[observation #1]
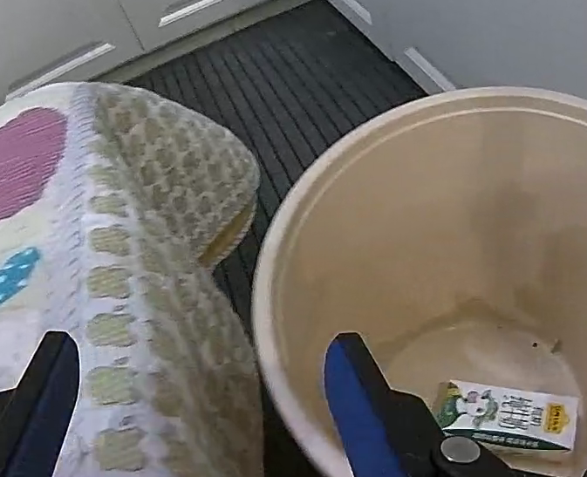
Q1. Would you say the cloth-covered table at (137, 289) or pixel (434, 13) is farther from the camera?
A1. Pixel (434, 13).

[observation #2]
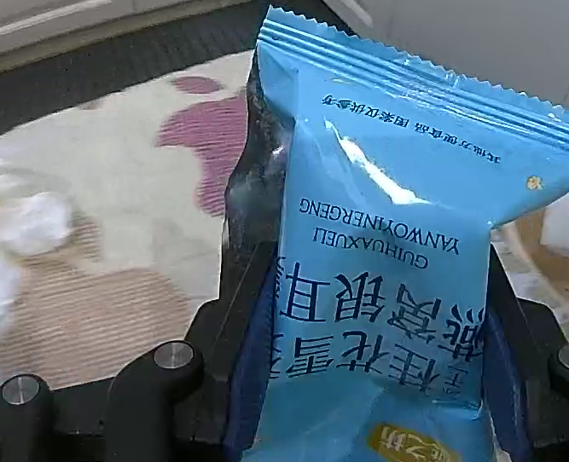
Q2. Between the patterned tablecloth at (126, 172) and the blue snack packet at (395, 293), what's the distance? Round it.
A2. 10 inches.

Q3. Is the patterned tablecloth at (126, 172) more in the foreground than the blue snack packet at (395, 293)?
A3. Nope.

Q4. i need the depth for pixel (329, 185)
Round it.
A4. 4 inches.

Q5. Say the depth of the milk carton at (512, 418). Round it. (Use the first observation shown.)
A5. 16 inches.

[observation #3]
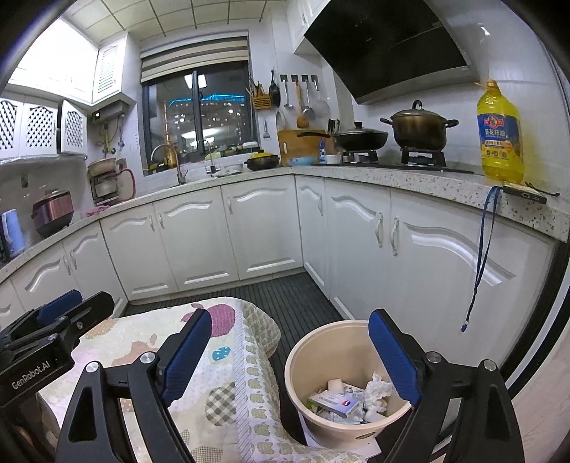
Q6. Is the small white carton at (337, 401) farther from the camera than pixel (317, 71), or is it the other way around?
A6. Pixel (317, 71).

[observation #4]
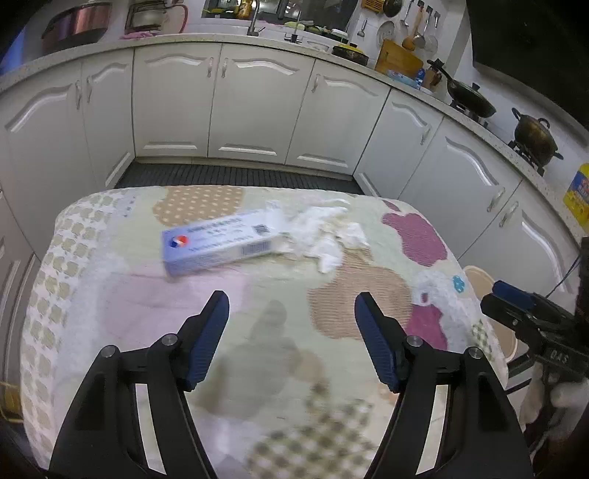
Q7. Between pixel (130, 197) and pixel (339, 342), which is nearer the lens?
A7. Pixel (339, 342).

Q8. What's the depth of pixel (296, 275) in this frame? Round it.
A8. 9 inches.

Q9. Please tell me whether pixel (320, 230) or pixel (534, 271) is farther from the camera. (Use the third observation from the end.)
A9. Pixel (534, 271).

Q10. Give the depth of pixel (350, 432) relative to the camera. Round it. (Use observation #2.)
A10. 4 inches.

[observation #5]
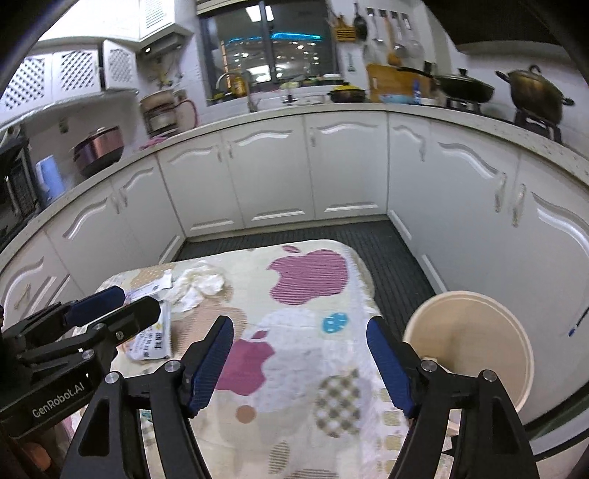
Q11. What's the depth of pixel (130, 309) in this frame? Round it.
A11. 4 inches.

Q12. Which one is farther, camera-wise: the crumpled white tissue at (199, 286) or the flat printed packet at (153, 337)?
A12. The crumpled white tissue.

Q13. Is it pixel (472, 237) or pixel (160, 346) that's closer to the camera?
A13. Pixel (160, 346).

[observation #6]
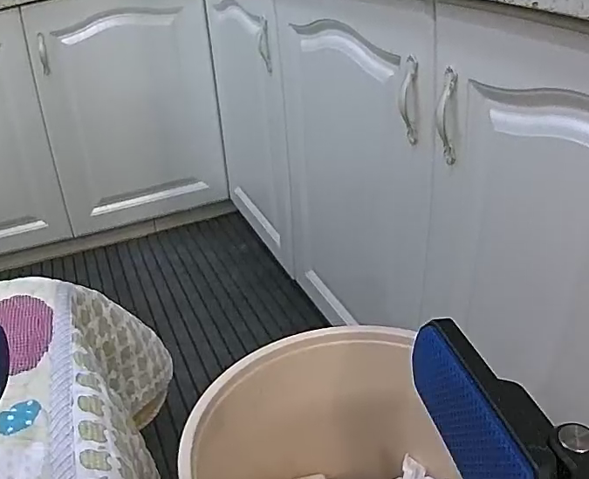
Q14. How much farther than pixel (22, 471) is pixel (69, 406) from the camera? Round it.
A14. 2 inches.

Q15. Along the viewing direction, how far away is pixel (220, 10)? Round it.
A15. 47 inches.

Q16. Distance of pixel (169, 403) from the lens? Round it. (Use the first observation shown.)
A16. 8 inches.

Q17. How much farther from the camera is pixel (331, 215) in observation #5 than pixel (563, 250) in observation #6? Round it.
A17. 37 inches.

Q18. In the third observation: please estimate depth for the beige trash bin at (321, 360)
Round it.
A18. 19 inches.

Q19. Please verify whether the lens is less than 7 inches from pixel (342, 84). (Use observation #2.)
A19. Yep.

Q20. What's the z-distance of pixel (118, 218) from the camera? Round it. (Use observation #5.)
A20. 33 inches.

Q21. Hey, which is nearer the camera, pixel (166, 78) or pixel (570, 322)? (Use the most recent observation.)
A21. Pixel (570, 322).

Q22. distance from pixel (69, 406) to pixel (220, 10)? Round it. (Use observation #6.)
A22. 42 inches.

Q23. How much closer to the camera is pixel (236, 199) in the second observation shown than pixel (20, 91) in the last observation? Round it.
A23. 42 inches.

